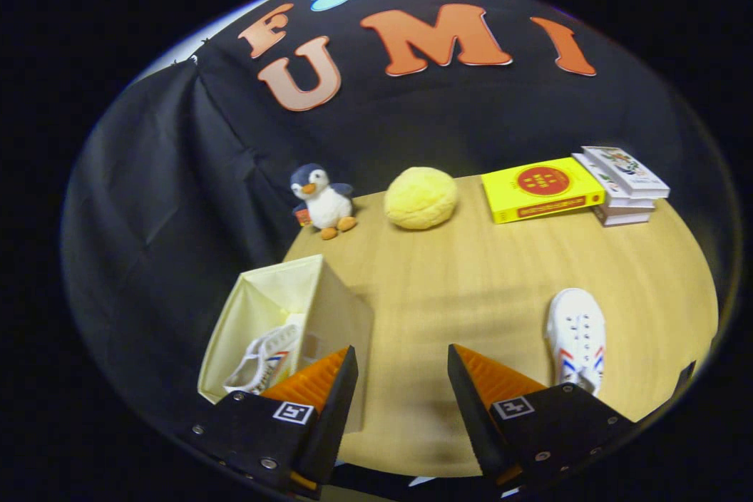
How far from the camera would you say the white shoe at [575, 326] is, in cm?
Estimated at 22.3 centimeters.
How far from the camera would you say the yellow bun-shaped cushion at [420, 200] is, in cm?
Estimated at 44.6 centimeters.
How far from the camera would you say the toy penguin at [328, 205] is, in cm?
Estimated at 56.3 centimeters.
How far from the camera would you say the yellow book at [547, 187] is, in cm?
Estimated at 40.0 centimeters.
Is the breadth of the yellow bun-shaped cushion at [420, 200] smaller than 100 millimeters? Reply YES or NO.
NO
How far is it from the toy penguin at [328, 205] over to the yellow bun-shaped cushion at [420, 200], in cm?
Estimated: 25.0 centimeters.
